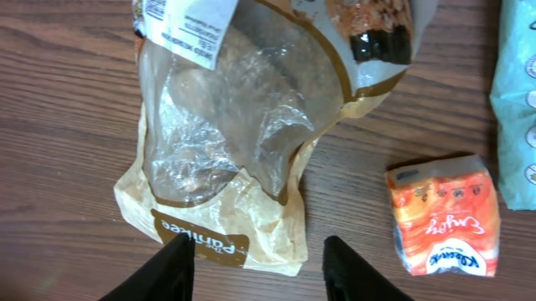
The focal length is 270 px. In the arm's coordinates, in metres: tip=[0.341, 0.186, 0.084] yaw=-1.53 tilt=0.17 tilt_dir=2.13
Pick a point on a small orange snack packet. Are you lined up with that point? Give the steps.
Small orange snack packet: at (444, 196)
Where the gripper would land: (280, 170)
Error right in the picture ≈ 0.088 m
Error up in the picture ≈ -0.016 m
Picture right, in the arm's axes = (cos(yaw), sin(yaw)) = (cos(-1.53), sin(-1.53)) = (0.041, -0.999)
Picture up, in the arm's axes = (-sin(yaw), cos(yaw)) = (0.999, 0.041)
Move = error right * picture right + error up * picture up = 0.088 * (0.041, -0.999) + (-0.016) * (0.999, 0.041) = (-0.012, -0.089) m
Target = tip + move = (0.341, 0.186) + (-0.012, -0.089) = (0.329, 0.097) m
Length of the move = sqrt((-0.012)^2 + (-0.089)^2) = 0.090 m
Lined up (within 0.02 m)? 0.090 >= 0.02, so no
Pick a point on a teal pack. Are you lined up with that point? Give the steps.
Teal pack: at (514, 84)
Where the gripper would land: (280, 170)
Error right in the picture ≈ 0.108 m
Error up in the picture ≈ 0.043 m
Picture right, in the arm's axes = (cos(yaw), sin(yaw)) = (cos(-1.53), sin(-1.53)) = (0.041, -0.999)
Picture up, in the arm's axes = (-sin(yaw), cos(yaw)) = (0.999, 0.041)
Move = error right * picture right + error up * picture up = 0.108 * (0.041, -0.999) + 0.043 * (0.999, 0.041) = (0.047, -0.106) m
Target = tip + move = (0.341, 0.186) + (0.047, -0.106) = (0.388, 0.080) m
Length of the move = sqrt(0.047^2 + (-0.106)^2) = 0.116 m
Lined up (within 0.02 m)? 0.116 >= 0.02, so no
